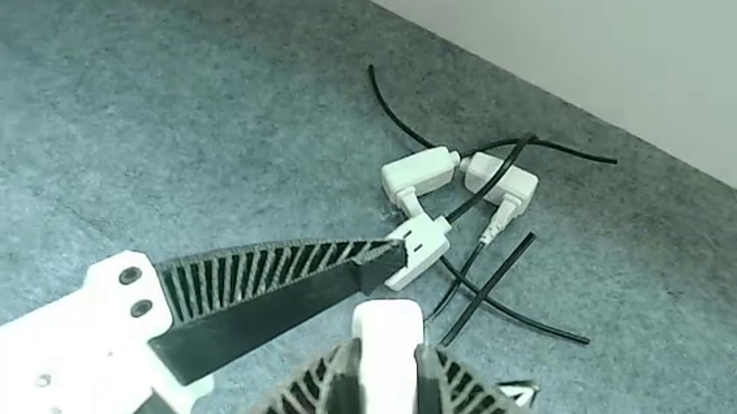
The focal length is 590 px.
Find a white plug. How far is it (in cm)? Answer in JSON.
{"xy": [386, 324], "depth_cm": 12.0}
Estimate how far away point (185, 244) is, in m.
0.397
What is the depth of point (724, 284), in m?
0.432
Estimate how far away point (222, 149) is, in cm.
43.6
